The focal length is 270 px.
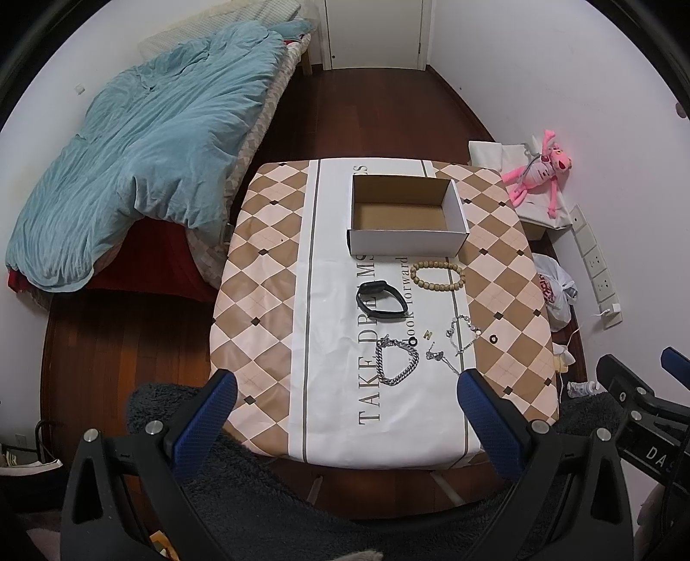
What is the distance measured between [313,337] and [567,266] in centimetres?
99.3

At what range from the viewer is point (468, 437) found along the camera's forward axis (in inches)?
12.20

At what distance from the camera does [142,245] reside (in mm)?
499

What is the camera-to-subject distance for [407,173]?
0.511 metres

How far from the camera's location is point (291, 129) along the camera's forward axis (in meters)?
1.315

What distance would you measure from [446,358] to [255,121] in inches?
30.63

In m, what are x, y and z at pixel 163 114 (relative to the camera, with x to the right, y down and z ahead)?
(-0.628, -0.615, 0.586)

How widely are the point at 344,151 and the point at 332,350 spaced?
45.29 inches

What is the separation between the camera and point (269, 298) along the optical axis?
40.9 centimetres

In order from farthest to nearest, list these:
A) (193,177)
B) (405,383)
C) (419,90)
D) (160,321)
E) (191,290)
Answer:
1. (419,90)
2. (160,321)
3. (191,290)
4. (193,177)
5. (405,383)

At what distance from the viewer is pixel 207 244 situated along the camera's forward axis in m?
0.500

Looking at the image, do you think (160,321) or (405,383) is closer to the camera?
(405,383)

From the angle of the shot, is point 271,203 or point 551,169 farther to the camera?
point 551,169

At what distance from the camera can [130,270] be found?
581mm

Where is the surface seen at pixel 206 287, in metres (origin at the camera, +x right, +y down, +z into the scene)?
(-0.358, -0.016, 0.615)

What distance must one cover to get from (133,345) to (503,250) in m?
1.300

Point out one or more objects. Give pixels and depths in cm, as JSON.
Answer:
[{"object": "tan-and-cream diamond-patterned cloth", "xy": [268, 241], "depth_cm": 45.3}, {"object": "closed strap", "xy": [382, 299], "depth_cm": 40.1}]

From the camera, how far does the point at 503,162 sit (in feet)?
2.890
